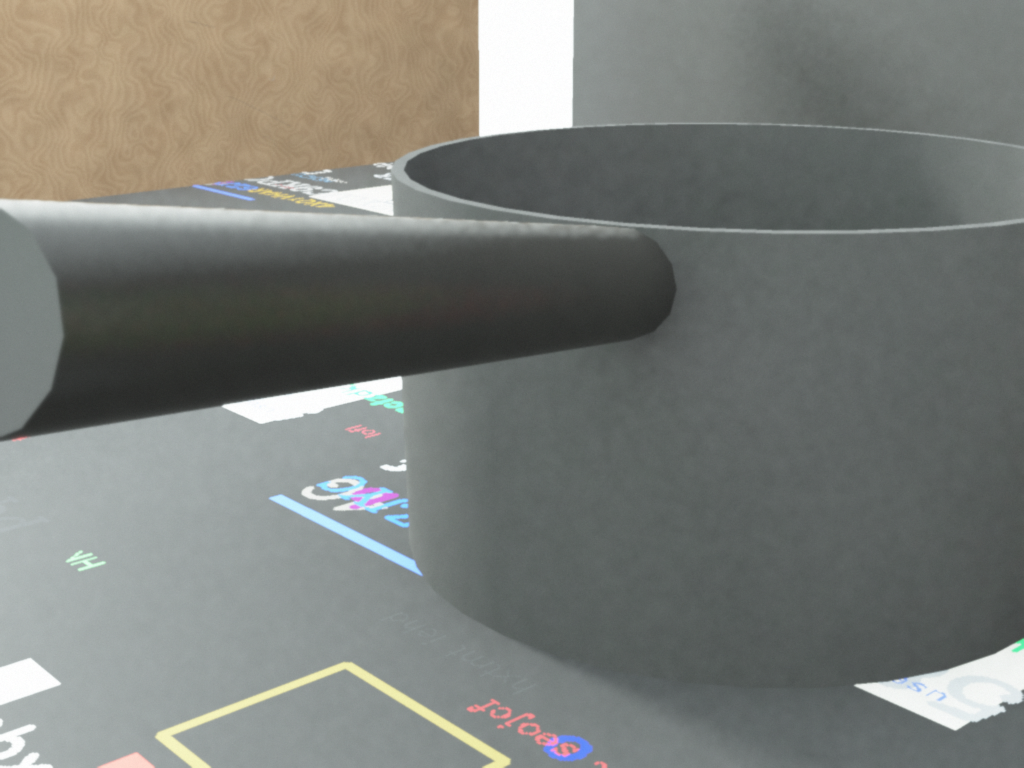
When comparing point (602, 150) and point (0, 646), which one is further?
point (602, 150)

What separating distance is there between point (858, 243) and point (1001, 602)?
0.301ft

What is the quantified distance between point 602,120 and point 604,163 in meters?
0.699

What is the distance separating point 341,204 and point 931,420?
0.598 m

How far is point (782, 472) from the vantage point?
0.940 ft

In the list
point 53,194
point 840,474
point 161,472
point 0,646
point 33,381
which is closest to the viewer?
point 33,381

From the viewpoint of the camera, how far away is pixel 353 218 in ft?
0.597

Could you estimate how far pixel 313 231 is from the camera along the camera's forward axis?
0.168m

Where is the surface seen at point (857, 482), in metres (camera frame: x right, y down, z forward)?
(0.068, 0.019, 0.288)

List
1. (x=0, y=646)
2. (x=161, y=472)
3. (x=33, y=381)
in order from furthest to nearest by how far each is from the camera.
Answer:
(x=161, y=472)
(x=0, y=646)
(x=33, y=381)

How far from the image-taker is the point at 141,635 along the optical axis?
12.75 inches

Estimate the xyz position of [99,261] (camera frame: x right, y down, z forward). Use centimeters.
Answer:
(-3.7, -1.1, 13.1)

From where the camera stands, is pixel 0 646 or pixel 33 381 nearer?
pixel 33 381

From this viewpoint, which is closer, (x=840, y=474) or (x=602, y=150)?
(x=840, y=474)

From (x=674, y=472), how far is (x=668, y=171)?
16.5 centimetres

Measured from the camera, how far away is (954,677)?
0.306 meters

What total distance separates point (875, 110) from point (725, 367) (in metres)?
0.696

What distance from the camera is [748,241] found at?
27.3 centimetres

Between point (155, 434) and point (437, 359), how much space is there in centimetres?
27.7

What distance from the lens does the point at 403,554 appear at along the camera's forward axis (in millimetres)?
367

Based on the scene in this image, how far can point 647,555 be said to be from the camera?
0.298 metres

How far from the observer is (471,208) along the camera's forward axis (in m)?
0.300

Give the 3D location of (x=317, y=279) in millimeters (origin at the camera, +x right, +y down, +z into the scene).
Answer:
(-22, -12, 162)
